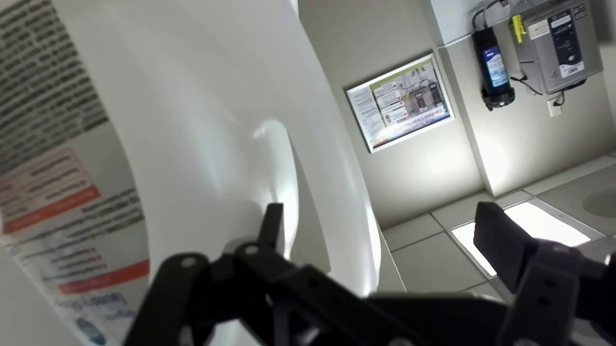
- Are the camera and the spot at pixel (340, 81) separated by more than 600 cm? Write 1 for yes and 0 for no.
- 0
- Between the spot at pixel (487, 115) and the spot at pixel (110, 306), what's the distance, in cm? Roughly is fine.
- Around 261 cm.
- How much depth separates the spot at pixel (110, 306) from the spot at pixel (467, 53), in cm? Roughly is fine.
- Around 212 cm.
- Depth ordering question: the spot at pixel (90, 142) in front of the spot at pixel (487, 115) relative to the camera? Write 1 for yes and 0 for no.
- 1
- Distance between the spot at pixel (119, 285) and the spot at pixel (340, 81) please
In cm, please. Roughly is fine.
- Around 243 cm.
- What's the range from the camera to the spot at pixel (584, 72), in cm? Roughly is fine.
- Around 212 cm.
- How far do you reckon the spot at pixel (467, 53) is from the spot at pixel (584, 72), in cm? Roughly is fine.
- Around 68 cm.
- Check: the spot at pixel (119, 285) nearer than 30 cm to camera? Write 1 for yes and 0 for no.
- 1
